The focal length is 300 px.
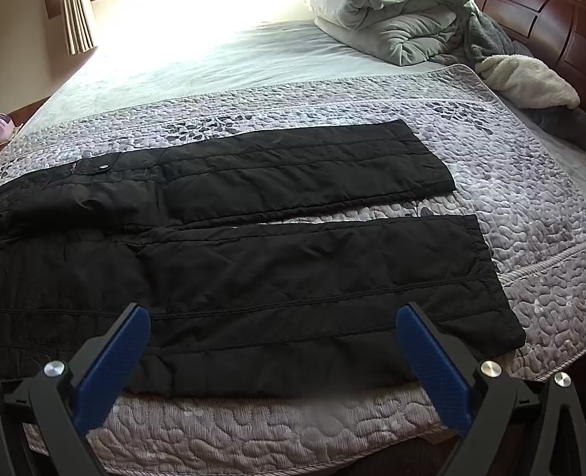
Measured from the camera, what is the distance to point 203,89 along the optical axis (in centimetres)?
70.4

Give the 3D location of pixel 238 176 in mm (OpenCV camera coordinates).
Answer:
(-78, -88, 416)

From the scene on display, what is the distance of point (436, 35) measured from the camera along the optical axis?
80.8 cm

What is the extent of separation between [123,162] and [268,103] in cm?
34.6

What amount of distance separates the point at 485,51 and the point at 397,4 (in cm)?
33.7

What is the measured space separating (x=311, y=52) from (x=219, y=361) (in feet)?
3.255

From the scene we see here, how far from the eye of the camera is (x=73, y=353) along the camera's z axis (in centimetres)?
24.2

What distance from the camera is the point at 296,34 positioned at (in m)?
1.044

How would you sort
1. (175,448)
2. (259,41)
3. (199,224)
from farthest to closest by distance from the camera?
(259,41) > (199,224) > (175,448)

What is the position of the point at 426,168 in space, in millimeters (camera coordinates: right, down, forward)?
(209, -106, 425)

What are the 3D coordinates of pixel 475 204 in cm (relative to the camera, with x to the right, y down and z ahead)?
(28.2, -4.8, 39.7)

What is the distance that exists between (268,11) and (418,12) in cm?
114.5

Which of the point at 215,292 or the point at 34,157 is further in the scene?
the point at 34,157

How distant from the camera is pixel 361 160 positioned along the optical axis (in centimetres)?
44.4

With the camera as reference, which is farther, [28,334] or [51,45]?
[51,45]

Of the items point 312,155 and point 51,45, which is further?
point 51,45

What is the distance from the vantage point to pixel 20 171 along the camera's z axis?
47.0cm

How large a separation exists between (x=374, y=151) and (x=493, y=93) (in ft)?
1.794

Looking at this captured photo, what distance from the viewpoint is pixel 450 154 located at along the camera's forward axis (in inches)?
19.02

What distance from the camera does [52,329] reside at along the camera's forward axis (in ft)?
0.828

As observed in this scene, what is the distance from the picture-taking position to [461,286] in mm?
309

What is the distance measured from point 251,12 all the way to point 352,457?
209.9 centimetres

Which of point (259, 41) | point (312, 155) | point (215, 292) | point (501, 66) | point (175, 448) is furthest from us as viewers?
point (259, 41)
